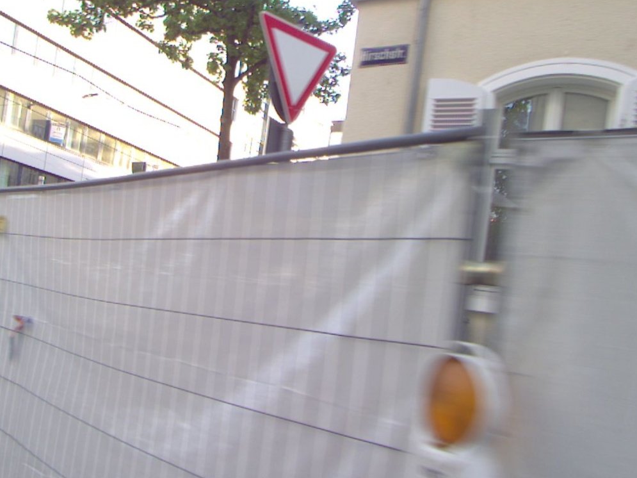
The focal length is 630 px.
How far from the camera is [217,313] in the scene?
219cm

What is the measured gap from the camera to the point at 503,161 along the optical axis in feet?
5.10

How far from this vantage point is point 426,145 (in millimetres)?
1560

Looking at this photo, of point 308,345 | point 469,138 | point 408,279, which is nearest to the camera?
point 469,138

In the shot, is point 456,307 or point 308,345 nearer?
point 456,307

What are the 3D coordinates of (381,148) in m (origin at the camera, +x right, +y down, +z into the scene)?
(0.15, -0.21, 1.62)

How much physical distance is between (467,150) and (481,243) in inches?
7.7

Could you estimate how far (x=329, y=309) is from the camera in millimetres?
1900

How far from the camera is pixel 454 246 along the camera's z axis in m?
1.54

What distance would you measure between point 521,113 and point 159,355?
159cm

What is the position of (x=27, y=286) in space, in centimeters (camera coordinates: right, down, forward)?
(-164, 25, 341)

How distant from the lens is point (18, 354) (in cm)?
330

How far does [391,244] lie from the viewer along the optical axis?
1.67 meters

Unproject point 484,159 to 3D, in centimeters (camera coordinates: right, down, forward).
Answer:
(35, -16, 143)

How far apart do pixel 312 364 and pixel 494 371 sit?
1.92 ft

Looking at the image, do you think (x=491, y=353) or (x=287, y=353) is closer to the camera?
(x=491, y=353)

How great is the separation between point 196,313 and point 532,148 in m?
1.36

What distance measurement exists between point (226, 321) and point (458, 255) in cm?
92

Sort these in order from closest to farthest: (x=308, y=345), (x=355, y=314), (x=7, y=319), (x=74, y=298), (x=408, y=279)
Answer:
1. (x=408, y=279)
2. (x=355, y=314)
3. (x=308, y=345)
4. (x=74, y=298)
5. (x=7, y=319)

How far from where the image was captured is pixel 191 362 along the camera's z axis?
2257mm

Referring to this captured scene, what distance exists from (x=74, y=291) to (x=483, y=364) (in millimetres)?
2288

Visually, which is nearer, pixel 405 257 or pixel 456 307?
pixel 456 307

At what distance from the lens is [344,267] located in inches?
73.3
